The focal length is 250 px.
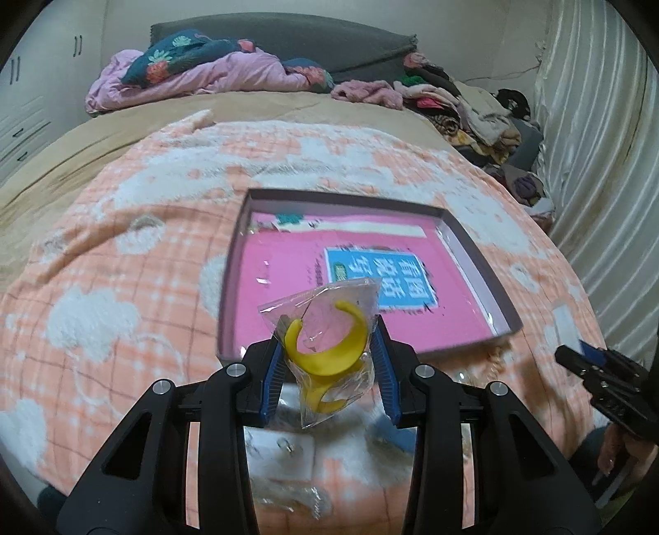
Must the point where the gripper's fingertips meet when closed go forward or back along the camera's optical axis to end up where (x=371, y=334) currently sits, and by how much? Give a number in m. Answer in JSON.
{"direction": "back", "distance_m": 0.022}

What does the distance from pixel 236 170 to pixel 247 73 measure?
1.082 meters

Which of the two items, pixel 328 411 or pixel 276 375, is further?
pixel 328 411

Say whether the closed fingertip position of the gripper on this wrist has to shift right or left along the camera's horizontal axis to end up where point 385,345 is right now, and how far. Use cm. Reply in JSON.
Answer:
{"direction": "right", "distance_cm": 2.2}

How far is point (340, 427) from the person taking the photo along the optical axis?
0.170 metres

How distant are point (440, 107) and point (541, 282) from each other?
143.5cm

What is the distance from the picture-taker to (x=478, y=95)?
1340 millimetres

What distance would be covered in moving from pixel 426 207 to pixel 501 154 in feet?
5.511

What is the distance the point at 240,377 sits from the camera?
7.0 centimetres

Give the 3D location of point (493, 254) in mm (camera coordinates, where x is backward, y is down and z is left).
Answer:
(-368, -13, -281)

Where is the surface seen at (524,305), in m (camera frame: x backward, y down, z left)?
(-0.291, 0.066, -0.293)

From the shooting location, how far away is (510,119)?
1344 millimetres

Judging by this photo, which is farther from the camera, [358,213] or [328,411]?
[358,213]

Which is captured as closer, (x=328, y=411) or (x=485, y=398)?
(x=485, y=398)

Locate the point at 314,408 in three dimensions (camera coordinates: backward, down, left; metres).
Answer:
(-0.113, 0.074, 0.007)

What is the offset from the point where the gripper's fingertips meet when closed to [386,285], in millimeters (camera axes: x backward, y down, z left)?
(-145, -9, -65)

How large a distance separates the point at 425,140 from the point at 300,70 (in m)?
0.883

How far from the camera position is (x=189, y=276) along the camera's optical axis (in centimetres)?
23.8

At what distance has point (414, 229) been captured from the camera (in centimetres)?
37.3

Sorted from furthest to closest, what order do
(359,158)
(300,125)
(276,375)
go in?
(300,125)
(359,158)
(276,375)

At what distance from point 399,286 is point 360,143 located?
19.78 inches

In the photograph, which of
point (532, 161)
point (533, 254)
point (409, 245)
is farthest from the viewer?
point (532, 161)

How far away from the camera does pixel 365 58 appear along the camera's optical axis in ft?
4.781

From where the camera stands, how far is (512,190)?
47.72 inches

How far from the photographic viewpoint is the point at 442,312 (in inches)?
10.40

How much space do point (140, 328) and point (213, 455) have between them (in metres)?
0.206

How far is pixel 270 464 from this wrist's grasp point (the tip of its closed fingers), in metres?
0.118
